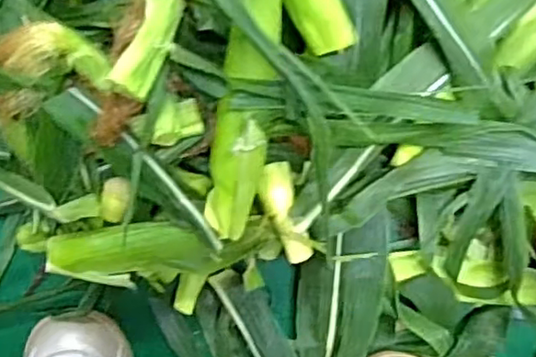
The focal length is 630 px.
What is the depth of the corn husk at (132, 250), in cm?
45.2
